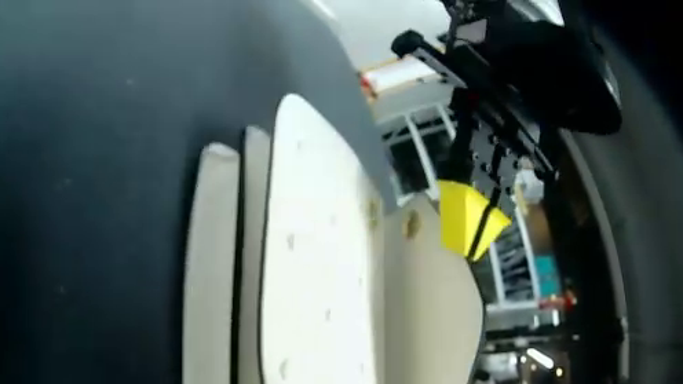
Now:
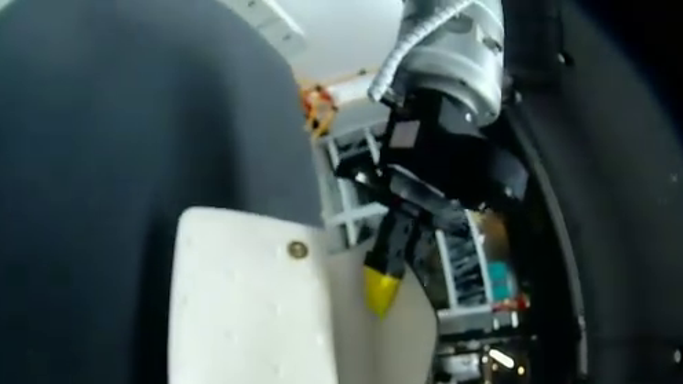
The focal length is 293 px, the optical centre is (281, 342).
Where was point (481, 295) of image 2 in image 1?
[528, 290]
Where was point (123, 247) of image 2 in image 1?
[164, 142]
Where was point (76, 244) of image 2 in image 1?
[90, 126]
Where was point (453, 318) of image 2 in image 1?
[499, 314]
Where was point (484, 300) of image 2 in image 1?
[531, 295]
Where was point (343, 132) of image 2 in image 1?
[384, 120]
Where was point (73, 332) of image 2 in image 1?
[61, 252]
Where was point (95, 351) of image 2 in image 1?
[98, 290]
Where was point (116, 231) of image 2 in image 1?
[155, 122]
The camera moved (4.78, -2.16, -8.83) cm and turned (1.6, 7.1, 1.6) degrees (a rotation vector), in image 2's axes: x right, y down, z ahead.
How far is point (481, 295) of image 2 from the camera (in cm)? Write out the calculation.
In image 1: (528, 290)
Lens distortion: too large to triangulate
Estimated depth ≈ 212.9 cm
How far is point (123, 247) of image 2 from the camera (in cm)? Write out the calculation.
In image 1: (164, 142)
Lens distortion: too large to triangulate
Estimated depth ≈ 19.6 cm
